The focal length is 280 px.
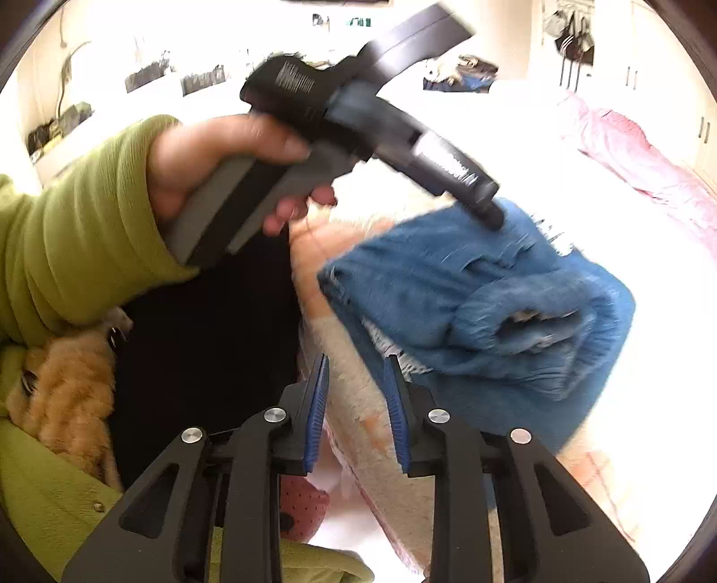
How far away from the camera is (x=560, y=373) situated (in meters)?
0.136

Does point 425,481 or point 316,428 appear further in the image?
point 425,481

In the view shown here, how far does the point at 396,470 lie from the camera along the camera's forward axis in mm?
136

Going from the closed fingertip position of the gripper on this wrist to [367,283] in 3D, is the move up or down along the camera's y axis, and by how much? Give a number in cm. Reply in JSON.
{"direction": "up", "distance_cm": 4.4}

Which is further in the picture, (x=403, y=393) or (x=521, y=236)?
(x=521, y=236)

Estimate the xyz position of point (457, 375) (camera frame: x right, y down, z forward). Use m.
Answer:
(0.062, 0.049, 0.156)

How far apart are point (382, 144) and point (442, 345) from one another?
11.5cm

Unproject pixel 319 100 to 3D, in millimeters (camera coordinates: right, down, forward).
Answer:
(-15, -79, 91)

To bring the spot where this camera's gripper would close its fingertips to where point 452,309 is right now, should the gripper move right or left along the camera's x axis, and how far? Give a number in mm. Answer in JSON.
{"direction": "right", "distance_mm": 57}

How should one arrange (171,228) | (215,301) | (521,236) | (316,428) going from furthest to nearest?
(215,301) → (521,236) → (171,228) → (316,428)

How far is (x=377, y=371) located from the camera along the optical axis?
0.559ft

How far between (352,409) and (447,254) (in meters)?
0.121

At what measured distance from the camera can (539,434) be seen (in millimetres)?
122

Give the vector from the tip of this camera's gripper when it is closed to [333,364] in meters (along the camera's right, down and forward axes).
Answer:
(-0.018, 0.013, 0.063)

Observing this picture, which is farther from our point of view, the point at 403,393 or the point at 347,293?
the point at 347,293

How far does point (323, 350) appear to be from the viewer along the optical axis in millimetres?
203

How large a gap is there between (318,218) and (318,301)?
100 millimetres

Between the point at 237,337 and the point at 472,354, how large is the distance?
0.165 metres

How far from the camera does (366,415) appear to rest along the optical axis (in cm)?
16.1

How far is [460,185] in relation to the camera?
0.386 feet

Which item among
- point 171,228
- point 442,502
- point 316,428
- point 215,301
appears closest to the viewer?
point 442,502

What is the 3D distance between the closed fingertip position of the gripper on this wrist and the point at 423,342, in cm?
4.9

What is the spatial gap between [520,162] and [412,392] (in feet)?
1.596

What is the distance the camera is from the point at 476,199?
0.401 feet

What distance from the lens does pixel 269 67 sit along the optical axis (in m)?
0.079

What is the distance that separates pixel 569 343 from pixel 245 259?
266mm

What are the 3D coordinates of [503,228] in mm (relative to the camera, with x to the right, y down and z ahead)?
(110, -50, 180)
